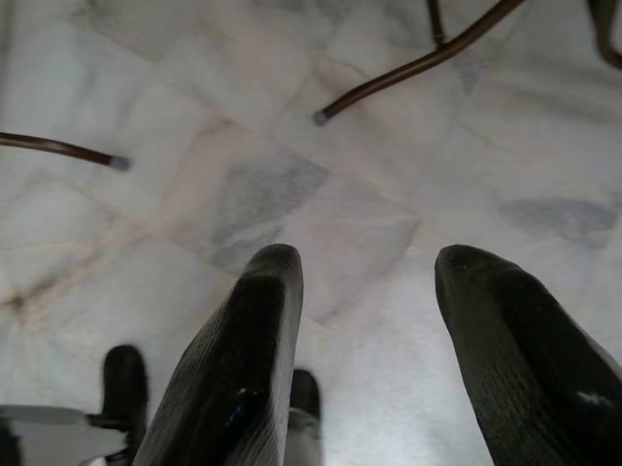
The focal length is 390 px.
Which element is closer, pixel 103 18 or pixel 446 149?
pixel 446 149

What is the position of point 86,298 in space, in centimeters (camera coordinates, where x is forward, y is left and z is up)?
(67.5, 39.1, -11.8)

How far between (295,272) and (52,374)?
743 mm

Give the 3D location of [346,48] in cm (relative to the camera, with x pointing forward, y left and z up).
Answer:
(81.5, -7.2, 38.1)

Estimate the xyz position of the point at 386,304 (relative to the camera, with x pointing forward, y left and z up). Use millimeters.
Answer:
(645, -123, -122)

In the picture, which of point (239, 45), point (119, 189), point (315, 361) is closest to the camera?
point (315, 361)

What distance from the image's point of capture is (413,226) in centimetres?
67.4

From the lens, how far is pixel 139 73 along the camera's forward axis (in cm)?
84.1

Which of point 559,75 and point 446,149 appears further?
point 559,75

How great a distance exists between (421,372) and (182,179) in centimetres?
53.5

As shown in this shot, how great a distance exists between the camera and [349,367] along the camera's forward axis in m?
0.625

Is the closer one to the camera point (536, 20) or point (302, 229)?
point (302, 229)

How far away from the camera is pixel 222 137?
757 millimetres

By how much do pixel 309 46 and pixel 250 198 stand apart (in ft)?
1.217

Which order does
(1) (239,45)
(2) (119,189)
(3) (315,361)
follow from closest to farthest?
(3) (315,361) < (2) (119,189) < (1) (239,45)

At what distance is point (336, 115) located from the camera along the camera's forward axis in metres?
0.748

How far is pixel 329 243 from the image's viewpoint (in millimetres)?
676

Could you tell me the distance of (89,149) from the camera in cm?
78.6

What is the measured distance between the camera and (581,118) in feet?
2.613

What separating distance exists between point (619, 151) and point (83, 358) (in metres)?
1.047

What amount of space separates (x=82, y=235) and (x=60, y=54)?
44.8cm

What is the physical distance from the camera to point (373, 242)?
67.1 centimetres

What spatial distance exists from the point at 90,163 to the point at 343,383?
2.069 feet
